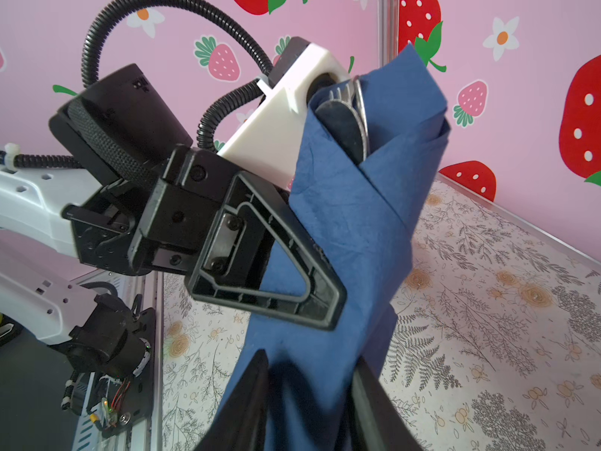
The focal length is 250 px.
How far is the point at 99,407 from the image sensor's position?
0.41m

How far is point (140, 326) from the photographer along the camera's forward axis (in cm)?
50.7

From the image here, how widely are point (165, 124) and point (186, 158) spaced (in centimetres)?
7.8

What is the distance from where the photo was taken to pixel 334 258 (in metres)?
0.10

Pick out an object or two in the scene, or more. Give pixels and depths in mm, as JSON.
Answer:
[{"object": "utensils", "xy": [345, 113], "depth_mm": 99}]

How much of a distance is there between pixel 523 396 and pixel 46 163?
0.56 metres

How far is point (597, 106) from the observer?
35.5 cm

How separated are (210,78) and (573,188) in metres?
0.72

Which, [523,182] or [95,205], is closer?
[95,205]

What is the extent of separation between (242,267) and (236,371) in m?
0.04

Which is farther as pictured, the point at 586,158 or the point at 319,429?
the point at 586,158

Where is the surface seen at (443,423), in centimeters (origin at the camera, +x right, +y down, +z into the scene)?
(17.9, 23.0, 31.5)

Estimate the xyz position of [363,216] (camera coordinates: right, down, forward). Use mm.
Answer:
(22, -3, 86)

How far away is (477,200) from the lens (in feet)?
1.85

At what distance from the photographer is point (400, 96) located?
0.10 metres

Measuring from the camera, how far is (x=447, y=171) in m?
0.65

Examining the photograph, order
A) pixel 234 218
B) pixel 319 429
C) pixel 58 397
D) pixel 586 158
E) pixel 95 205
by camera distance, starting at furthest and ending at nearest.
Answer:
pixel 58 397 → pixel 586 158 → pixel 95 205 → pixel 234 218 → pixel 319 429

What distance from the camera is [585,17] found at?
0.33 meters
